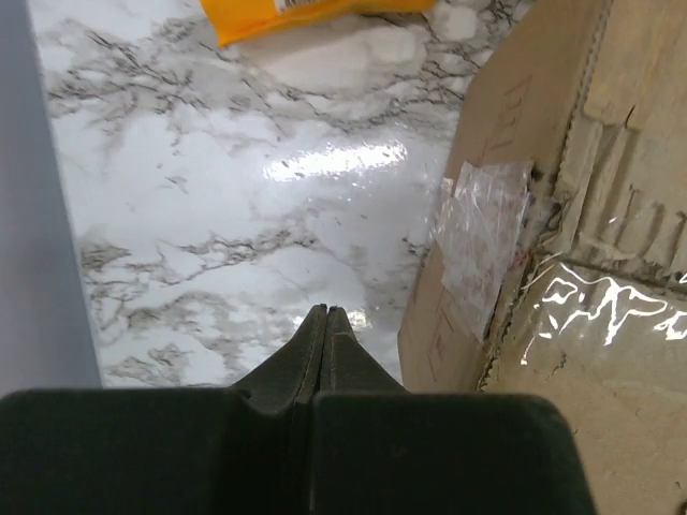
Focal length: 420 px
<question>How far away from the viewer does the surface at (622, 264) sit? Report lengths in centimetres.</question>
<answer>10.8</answer>
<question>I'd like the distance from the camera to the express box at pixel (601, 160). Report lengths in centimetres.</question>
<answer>10.3</answer>
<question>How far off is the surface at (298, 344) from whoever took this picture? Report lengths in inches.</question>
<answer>4.1</answer>
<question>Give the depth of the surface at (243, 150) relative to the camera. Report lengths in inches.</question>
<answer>11.6</answer>
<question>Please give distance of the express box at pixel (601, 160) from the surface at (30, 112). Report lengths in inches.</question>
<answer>14.9</answer>
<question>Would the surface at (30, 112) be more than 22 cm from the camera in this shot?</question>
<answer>yes</answer>
